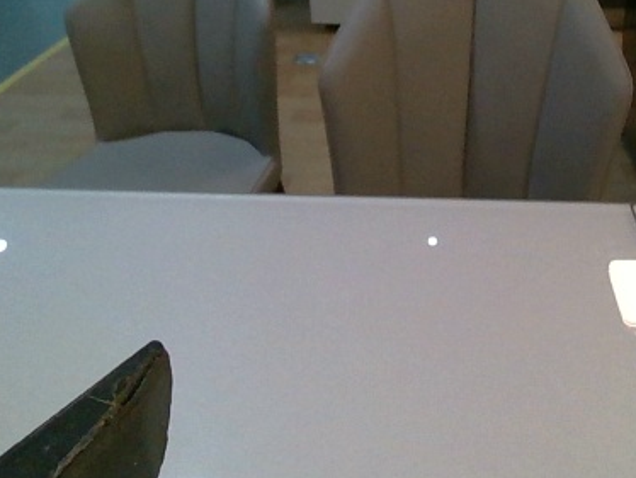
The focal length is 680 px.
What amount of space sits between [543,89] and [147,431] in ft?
3.161

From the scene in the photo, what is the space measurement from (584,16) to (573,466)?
0.667 m

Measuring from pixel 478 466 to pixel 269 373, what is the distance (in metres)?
0.196

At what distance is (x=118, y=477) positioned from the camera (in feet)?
0.285

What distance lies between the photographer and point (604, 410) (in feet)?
1.743

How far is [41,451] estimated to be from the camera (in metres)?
0.079

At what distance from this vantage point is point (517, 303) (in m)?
0.648

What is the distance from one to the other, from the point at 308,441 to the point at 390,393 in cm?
8.0

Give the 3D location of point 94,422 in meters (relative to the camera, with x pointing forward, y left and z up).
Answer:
(0.084, 0.026, -0.022)

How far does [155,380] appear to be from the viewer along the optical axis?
0.317ft

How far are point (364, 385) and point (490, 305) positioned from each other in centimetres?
16.0

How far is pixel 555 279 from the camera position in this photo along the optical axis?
26.65 inches

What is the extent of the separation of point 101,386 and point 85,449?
0.039 feet

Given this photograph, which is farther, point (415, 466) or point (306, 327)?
point (306, 327)

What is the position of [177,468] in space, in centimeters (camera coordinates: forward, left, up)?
(51.7, 10.2, -16.9)

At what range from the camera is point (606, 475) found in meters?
0.482

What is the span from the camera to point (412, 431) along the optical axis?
0.532m

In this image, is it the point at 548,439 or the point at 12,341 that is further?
the point at 12,341

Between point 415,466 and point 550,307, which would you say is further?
point 550,307

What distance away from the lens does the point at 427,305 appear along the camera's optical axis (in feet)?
2.164

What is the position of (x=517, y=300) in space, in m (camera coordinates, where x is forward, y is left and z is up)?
(0.653, -0.197, -0.061)
